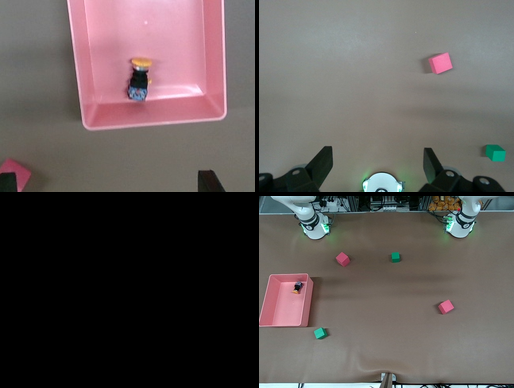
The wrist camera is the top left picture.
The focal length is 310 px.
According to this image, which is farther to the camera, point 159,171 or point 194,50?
point 159,171

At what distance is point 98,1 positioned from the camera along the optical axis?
55.5 cm

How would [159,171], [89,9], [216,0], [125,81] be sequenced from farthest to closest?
1. [159,171]
2. [125,81]
3. [89,9]
4. [216,0]

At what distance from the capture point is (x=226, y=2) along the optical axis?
0.55m

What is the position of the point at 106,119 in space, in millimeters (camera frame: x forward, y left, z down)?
(558, 37, 40)

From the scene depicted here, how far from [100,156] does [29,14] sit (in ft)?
1.04

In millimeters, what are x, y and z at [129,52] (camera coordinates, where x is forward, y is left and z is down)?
(585, -5, -84)

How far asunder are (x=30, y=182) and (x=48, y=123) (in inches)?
5.76

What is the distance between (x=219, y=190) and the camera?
0.431 ft

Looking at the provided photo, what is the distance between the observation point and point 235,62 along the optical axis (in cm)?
58.6

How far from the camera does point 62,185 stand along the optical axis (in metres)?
0.68

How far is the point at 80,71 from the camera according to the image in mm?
518

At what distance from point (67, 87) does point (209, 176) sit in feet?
1.62

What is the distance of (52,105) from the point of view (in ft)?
2.05

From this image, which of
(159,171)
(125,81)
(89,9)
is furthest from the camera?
(159,171)

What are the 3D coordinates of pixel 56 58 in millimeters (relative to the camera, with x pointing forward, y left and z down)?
(592, 137, -73)

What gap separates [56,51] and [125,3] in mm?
160

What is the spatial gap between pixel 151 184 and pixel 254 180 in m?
0.22

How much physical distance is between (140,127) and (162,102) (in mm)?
76

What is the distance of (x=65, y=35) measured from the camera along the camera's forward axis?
0.58 m

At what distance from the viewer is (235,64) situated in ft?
1.93

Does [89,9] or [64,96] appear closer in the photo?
[89,9]

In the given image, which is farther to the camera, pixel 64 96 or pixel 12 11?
pixel 64 96
